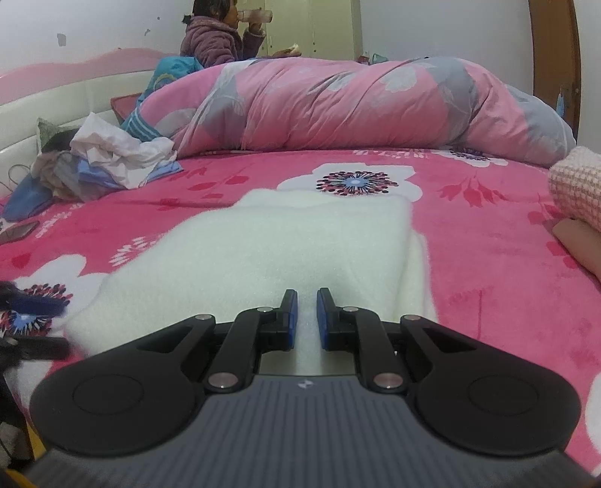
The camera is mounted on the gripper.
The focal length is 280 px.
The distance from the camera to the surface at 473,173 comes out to 50.7 centimeters.
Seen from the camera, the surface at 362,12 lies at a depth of 185.8 centimeters.
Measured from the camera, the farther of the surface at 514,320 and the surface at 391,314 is the surface at 514,320.
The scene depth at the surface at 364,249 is 16.5 centimeters.
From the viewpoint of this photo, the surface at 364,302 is 13.4 centimeters away.
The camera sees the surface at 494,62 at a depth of 165.8 centimeters.
